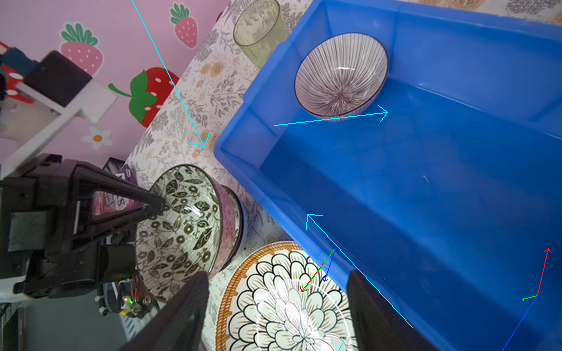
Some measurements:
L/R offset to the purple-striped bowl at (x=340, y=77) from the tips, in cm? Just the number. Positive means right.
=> 9.6
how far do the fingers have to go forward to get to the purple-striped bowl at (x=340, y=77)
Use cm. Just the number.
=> 25.3
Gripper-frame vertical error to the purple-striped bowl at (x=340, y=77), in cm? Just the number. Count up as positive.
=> 7.1
